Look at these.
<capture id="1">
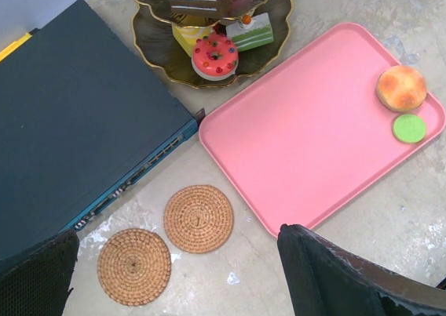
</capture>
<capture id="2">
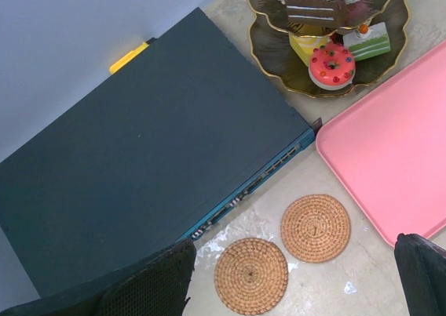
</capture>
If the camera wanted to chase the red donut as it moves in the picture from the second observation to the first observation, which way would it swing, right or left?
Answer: left
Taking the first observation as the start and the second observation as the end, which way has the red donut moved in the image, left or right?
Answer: right
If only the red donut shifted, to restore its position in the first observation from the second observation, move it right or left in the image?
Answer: left
